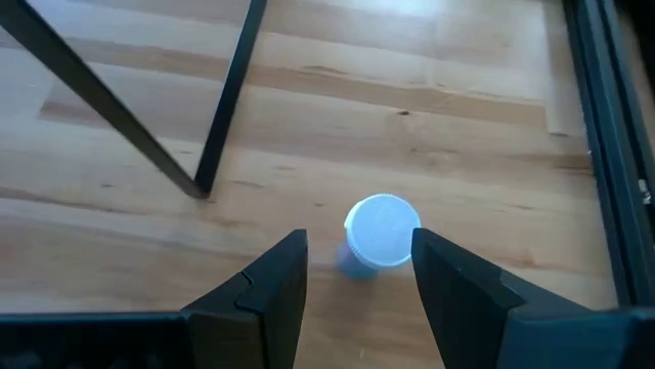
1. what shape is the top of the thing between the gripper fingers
round
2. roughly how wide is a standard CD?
12 cm across
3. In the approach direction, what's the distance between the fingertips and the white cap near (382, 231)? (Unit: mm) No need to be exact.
6
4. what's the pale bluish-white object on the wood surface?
a small container with a cap
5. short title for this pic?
Gripper above a capped container
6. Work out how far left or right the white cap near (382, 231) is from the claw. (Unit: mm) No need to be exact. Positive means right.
+6
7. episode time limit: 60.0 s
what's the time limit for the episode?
The episode time limit is 60.0 s.
